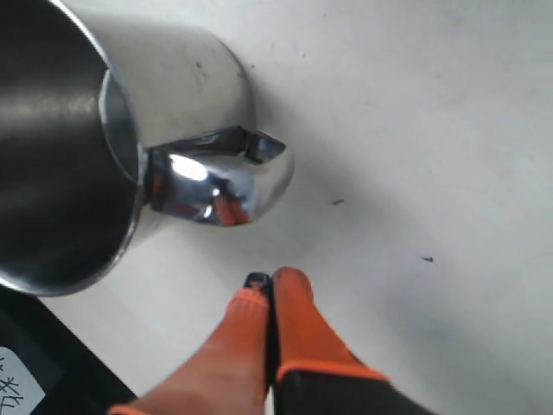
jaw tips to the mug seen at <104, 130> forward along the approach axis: 0.09 m
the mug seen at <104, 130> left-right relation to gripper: Left
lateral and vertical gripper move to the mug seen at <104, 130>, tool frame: Left: 0.07 m, up: 0.03 m
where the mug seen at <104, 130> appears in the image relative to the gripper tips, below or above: Above
